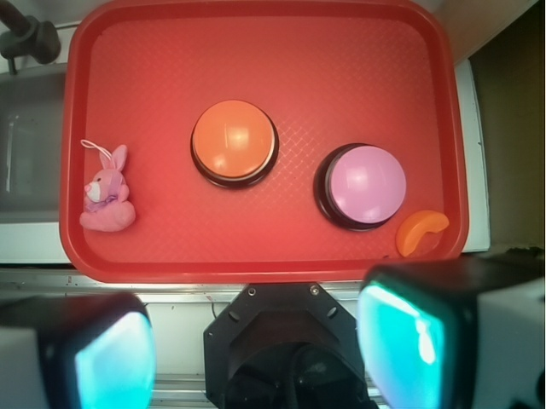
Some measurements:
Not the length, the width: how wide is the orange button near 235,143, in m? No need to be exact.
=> Approximately 0.08 m
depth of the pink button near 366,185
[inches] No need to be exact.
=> Approximately 10 in
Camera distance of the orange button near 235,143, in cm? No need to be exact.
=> Approximately 25 cm
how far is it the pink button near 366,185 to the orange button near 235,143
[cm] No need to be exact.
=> Approximately 12 cm
